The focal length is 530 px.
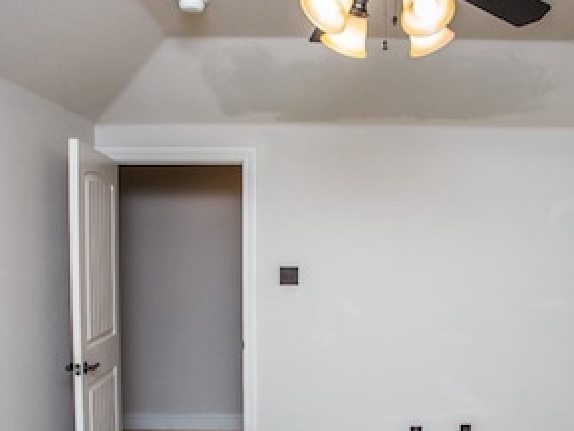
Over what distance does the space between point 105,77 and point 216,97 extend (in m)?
0.55

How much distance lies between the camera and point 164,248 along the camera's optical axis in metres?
4.62

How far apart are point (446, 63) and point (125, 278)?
10.2 feet

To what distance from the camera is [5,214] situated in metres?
2.61

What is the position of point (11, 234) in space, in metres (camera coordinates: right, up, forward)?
(-1.19, -0.11, 2.63)

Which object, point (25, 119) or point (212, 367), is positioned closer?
point (25, 119)

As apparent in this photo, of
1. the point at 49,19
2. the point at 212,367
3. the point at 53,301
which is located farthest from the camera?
the point at 212,367

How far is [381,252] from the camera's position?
317cm

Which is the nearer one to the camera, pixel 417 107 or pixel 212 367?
pixel 417 107

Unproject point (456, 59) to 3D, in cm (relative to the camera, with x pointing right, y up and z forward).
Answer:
(89, 79, 276)

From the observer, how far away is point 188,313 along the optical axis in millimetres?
4542

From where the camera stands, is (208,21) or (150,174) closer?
(208,21)

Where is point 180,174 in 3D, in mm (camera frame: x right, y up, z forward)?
(-814, 300, 4624)

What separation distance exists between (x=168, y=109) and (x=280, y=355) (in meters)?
1.56

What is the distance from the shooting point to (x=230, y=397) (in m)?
4.38

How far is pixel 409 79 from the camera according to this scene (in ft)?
9.48

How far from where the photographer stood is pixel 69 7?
2421 mm

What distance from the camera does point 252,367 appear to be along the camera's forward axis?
321cm

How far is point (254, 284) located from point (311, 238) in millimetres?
441

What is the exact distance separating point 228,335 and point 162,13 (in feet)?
8.52

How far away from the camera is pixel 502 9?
148cm

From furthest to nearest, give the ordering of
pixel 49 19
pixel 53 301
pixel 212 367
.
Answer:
pixel 212 367 → pixel 53 301 → pixel 49 19

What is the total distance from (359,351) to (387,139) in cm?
129
